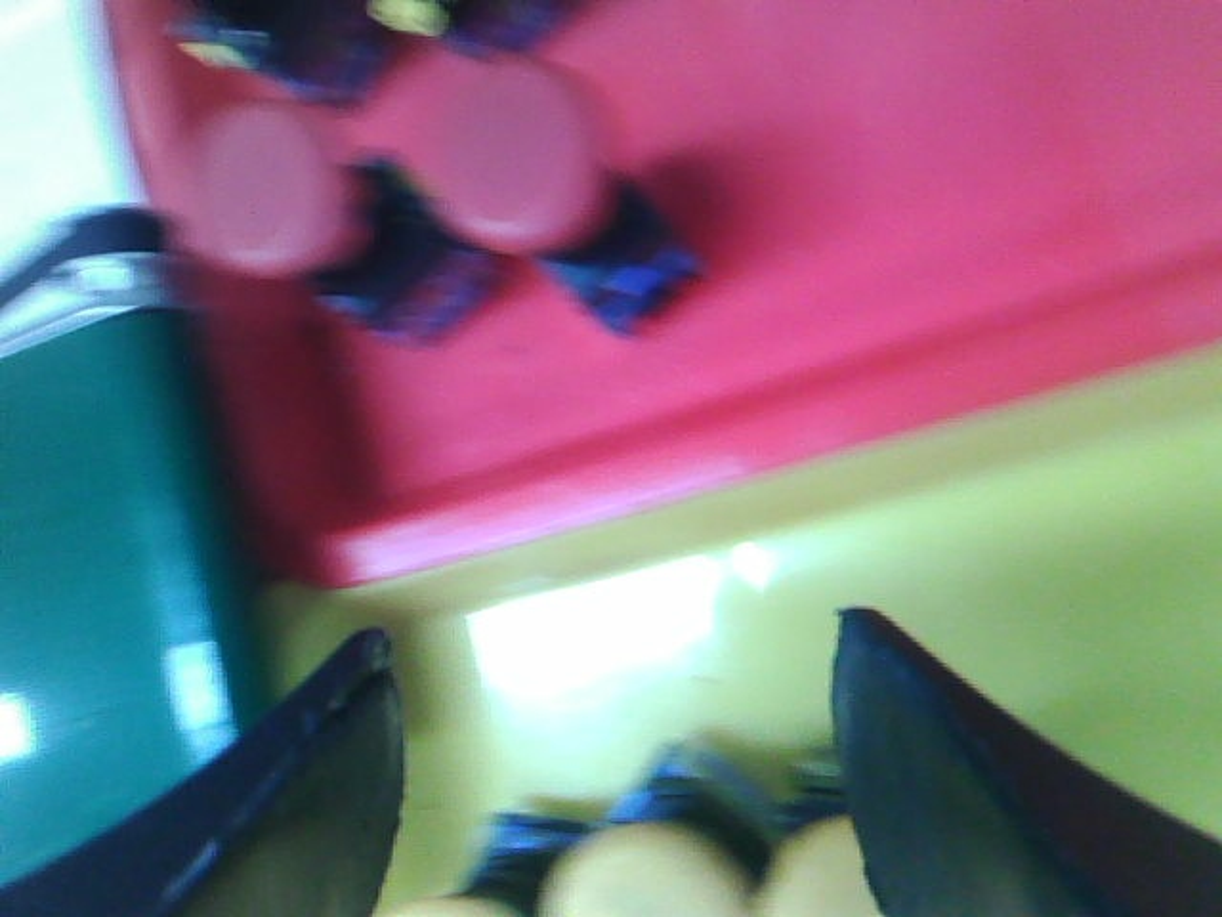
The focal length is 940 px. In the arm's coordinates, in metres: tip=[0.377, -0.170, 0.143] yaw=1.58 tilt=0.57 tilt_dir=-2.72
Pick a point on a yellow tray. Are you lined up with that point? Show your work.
Yellow tray: at (1041, 535)
Going straight down, the gripper lands at: (752, 638)
Error right in the picture: about 0.068 m
Error up in the picture: about 0.023 m
Picture right, in the arm's axes = (cos(yaw), sin(yaw)) = (cos(1.58), sin(1.58)) = (-0.009, 1.000)
Picture up, in the arm's axes = (-sin(yaw), cos(yaw)) = (-1.000, -0.009)
Move = error right * picture right + error up * picture up = 0.068 * (-0.009, 1.000) + 0.023 * (-1.000, -0.009) = (-0.024, 0.068) m
Target = tip + move = (0.377, -0.170) + (-0.024, 0.068) = (0.353, -0.102) m
Length of the move = sqrt((-0.024)^2 + 0.068^2) = 0.072 m
Lined up (within 0.02 m)? 0.072 >= 0.02, so no
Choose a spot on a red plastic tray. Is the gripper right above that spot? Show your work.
Red plastic tray: at (948, 205)
Going straight down, the gripper lands at: (752, 638)
Error right in the picture: about 0.053 m
Error up in the picture: about 0.105 m
Picture right, in the arm's axes = (cos(yaw), sin(yaw)) = (cos(1.58), sin(1.58)) = (-0.009, 1.000)
Picture up, in the arm's axes = (-sin(yaw), cos(yaw)) = (-1.000, -0.009)
Move = error right * picture right + error up * picture up = 0.053 * (-0.009, 1.000) + 0.105 * (-1.000, -0.009) = (-0.105, 0.052) m
Target = tip + move = (0.377, -0.170) + (-0.105, 0.052) = (0.272, -0.118) m
Length of the move = sqrt((-0.105)^2 + 0.052^2) = 0.117 m
Lined up (within 0.02 m)? 0.117 >= 0.02, so no
